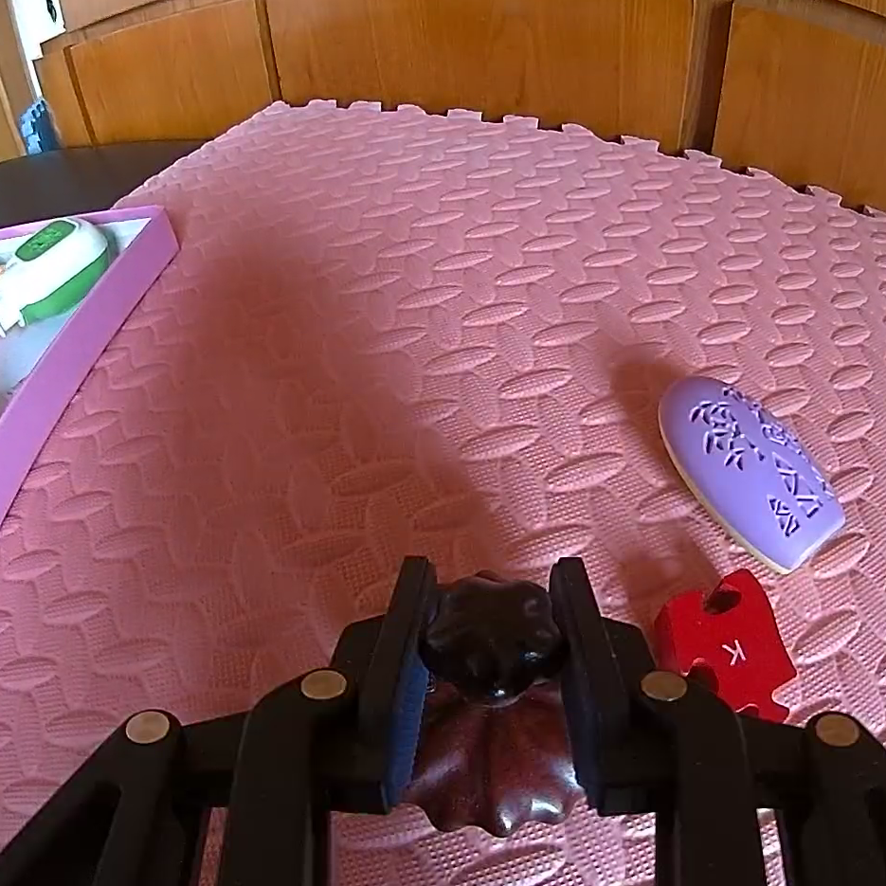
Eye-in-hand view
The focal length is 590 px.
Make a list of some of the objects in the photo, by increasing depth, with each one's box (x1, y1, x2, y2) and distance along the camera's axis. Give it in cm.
red puzzle piece: [654, 570, 797, 721]; 14.1 cm
purple round object: [659, 377, 844, 573]; 16.2 cm

